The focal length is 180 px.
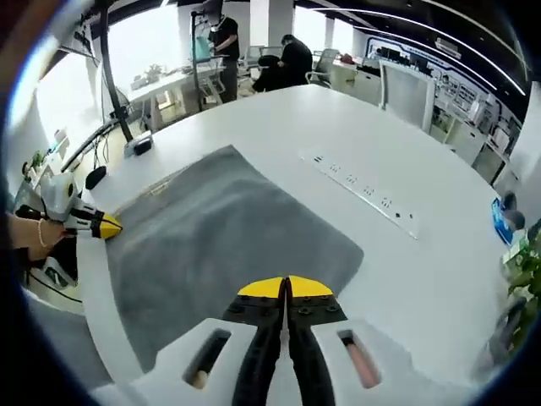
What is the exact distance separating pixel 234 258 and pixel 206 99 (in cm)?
248.7

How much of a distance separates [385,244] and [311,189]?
15.5 cm

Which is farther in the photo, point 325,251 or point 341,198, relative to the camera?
point 341,198

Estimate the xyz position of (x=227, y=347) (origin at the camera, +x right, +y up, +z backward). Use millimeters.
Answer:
(-18, -52, -44)

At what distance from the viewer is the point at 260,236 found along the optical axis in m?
0.24

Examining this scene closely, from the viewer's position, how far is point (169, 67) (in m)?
2.08

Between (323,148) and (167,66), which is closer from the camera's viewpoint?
(323,148)

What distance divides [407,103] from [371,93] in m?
1.68

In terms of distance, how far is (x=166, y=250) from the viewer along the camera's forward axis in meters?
0.22

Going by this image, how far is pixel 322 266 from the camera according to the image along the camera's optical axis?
216mm

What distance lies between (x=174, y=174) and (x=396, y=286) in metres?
0.45

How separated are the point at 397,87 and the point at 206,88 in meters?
2.08

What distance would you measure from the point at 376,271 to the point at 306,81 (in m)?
2.23

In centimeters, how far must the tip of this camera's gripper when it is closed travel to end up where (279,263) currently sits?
9.6

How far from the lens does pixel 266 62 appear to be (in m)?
1.99

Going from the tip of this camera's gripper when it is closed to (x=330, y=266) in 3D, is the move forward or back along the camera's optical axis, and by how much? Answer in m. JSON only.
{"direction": "forward", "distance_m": 0.088}

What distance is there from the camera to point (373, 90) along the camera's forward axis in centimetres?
189.8

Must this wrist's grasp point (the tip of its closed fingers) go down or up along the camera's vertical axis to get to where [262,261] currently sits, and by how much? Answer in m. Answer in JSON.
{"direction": "down", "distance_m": 0.026}

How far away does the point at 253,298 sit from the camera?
8.2 cm

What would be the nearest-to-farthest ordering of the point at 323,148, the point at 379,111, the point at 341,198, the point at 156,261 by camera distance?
the point at 156,261 < the point at 341,198 < the point at 323,148 < the point at 379,111

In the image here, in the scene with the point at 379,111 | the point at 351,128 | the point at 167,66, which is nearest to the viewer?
the point at 351,128

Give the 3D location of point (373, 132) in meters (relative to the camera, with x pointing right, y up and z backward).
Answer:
(0.292, 0.206, -0.480)

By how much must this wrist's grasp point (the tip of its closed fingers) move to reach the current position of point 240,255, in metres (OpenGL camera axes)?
(-0.063, -0.021, -0.096)

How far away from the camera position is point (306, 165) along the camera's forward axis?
354 millimetres

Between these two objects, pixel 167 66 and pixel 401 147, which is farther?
pixel 167 66

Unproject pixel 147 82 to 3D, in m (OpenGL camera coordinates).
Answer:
(-2.252, 1.969, -1.917)

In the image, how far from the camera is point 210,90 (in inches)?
73.40
